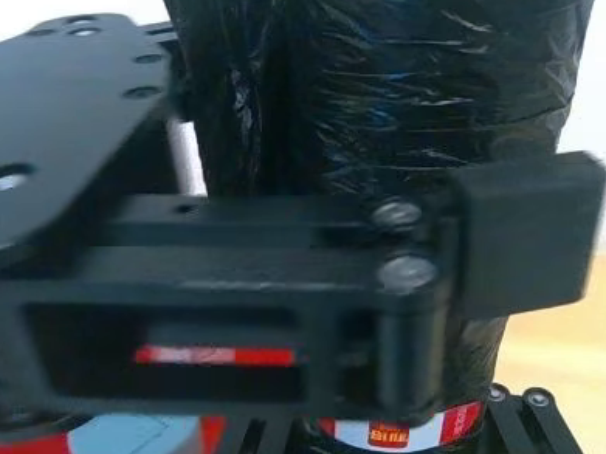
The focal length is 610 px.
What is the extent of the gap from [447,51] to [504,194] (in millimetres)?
25

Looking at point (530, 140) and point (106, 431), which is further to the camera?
point (106, 431)

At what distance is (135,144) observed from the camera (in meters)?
0.074

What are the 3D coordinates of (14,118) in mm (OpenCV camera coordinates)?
(-35, -13, 78)

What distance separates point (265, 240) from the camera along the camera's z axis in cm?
6.7

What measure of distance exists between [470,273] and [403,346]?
0.012m

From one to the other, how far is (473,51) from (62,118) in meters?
0.052

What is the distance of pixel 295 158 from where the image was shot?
3.67 inches

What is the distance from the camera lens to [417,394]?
0.216 ft

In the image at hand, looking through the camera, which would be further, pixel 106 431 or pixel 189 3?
pixel 106 431

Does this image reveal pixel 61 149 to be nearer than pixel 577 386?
Yes

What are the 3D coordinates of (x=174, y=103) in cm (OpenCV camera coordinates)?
(-1.8, -1.7, 8.7)

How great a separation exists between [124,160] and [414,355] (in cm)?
3.9

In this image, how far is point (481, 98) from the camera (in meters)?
0.079

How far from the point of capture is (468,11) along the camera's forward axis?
7.3cm

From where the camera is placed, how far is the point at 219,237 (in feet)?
0.213

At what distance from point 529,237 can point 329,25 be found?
0.122ft

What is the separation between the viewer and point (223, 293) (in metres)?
0.055

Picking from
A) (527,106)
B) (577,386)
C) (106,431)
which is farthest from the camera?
(577,386)

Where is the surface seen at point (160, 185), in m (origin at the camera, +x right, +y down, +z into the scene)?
(-0.018, -0.005, 0.079)

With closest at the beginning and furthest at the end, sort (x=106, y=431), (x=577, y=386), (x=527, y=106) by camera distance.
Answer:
1. (x=527, y=106)
2. (x=106, y=431)
3. (x=577, y=386)

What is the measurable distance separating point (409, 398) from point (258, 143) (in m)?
0.045

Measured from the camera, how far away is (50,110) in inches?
3.16
